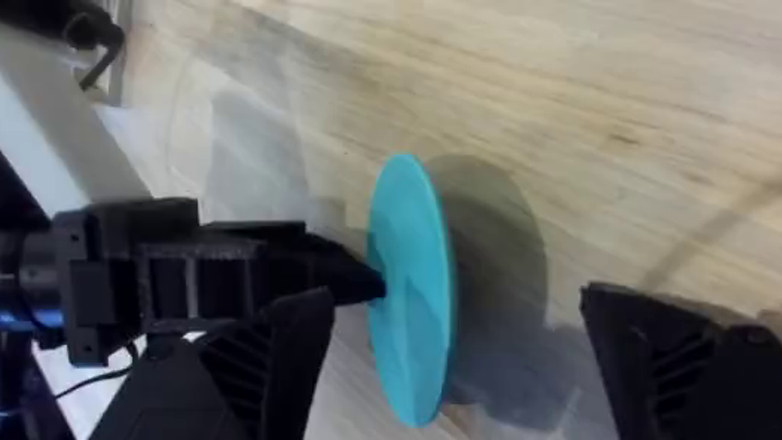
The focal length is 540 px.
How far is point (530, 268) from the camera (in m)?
0.226
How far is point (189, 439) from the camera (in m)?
0.119
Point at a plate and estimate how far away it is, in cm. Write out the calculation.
Location: (415, 290)
Opposite edges: (408, 155), (414, 427)
Size in pixels = √((414 - 408)² + (427 - 155)²) = 272 px
Actual size ≈ 11.0 cm
Distance from the camera = focal length · actual size / size in pixels = 540 · 11.0 / 272 = 21.8 cm
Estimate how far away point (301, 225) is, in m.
0.293
